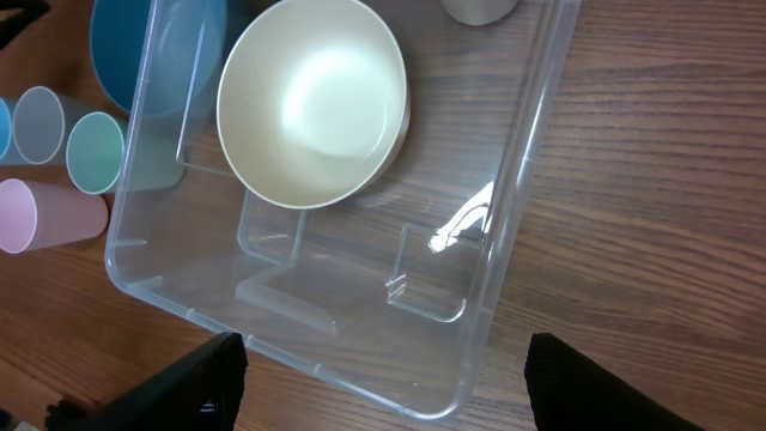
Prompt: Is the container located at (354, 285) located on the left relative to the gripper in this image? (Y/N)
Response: Y

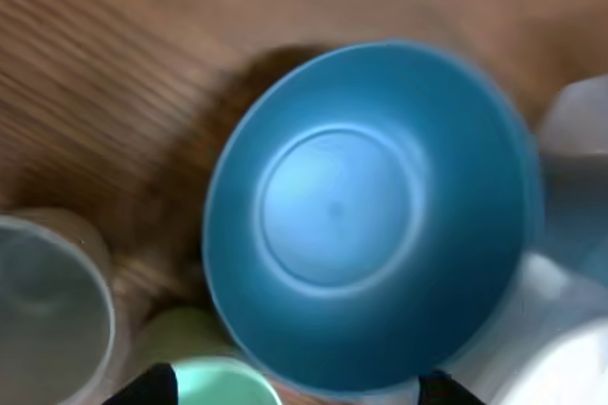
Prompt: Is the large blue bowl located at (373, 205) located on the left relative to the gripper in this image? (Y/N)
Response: N

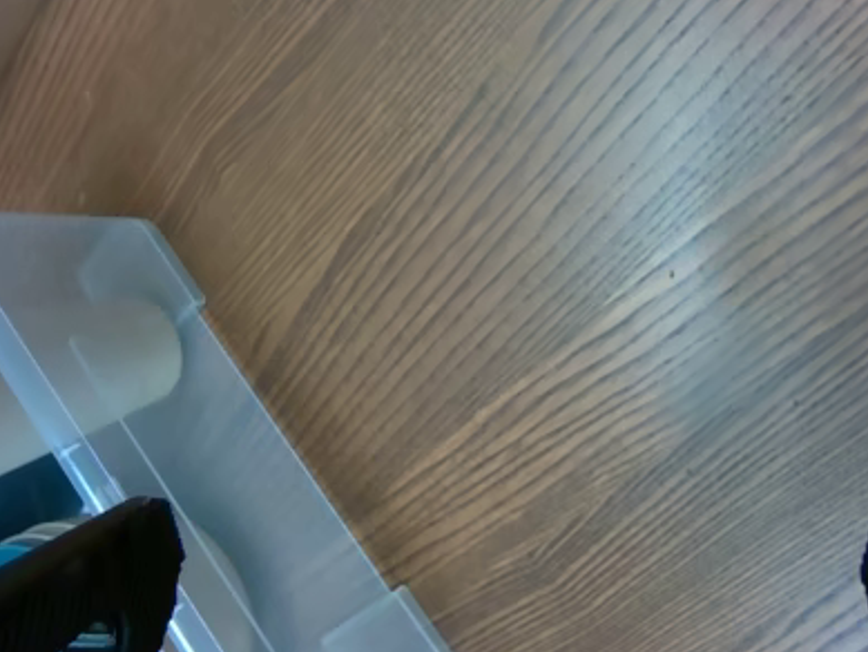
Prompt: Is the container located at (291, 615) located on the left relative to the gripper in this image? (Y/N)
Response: Y

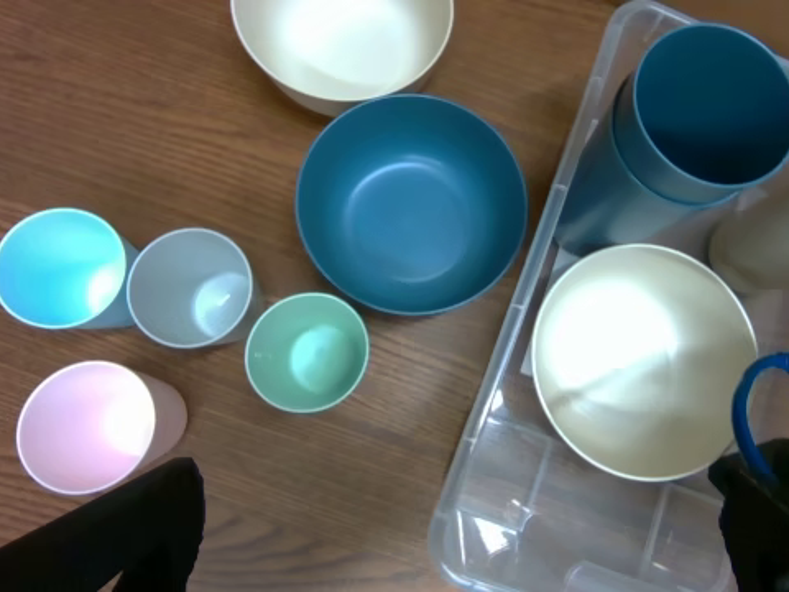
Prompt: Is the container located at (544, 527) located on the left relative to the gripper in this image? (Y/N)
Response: N

